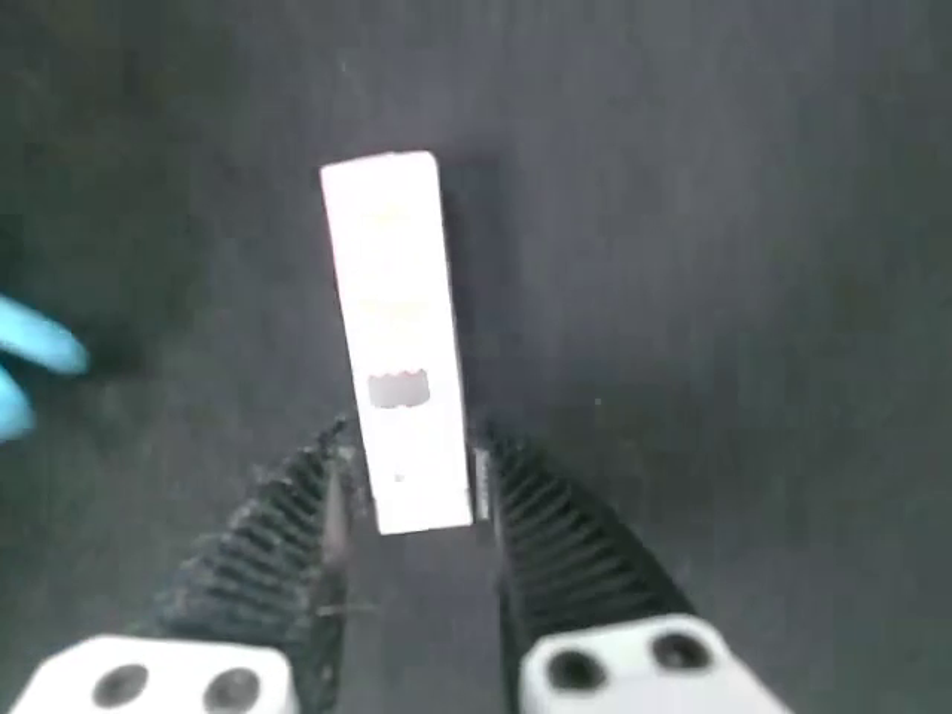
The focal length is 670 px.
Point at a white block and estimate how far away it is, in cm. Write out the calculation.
Pixel: (381, 200)
Edge pixels: (377, 157), (426, 528)
Size in the image = √((426 − 377)² + (528 − 157)²) = 374 px
True size ≈ 6.9 cm
Distance = focal length × true size / size in the image = 670 × 6.9 / 374 = 12.4 cm
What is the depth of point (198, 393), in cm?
14.0
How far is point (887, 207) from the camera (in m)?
0.13
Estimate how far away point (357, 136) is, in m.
0.12
